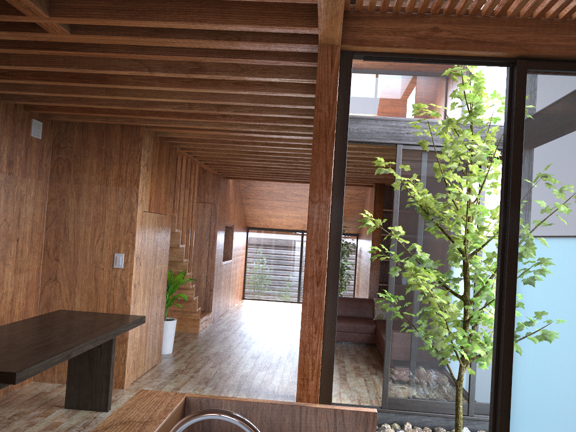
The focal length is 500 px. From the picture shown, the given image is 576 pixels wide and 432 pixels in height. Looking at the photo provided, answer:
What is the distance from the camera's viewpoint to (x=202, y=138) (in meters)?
4.76

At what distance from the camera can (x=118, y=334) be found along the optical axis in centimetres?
343

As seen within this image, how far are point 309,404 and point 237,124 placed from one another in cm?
310

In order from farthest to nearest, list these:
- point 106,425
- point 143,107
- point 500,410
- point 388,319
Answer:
point 388,319, point 143,107, point 500,410, point 106,425

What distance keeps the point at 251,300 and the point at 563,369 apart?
8795 millimetres

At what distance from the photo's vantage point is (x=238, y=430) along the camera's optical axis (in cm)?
145

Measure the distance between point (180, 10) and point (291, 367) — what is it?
4.15m

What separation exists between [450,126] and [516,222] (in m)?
1.31

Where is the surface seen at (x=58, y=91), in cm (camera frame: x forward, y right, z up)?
(343, -163, 88)

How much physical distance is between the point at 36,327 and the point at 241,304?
22.1 ft

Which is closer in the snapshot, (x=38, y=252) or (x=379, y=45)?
(x=379, y=45)

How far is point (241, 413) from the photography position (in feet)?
4.75

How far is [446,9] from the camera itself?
219cm

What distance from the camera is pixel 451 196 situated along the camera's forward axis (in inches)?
125

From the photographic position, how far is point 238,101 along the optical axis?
336 cm

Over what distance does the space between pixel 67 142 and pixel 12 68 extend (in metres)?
1.59

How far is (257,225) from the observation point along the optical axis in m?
10.6

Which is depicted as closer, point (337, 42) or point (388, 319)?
point (337, 42)

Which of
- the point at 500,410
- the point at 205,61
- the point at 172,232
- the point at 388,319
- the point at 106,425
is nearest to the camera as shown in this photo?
the point at 106,425

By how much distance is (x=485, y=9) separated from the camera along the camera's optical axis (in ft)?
7.17

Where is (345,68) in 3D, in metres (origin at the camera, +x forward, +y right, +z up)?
(2.30, 0.23, 0.69)

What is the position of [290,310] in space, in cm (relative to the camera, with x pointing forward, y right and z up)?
(956, -11, -175)

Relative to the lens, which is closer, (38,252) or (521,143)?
(521,143)
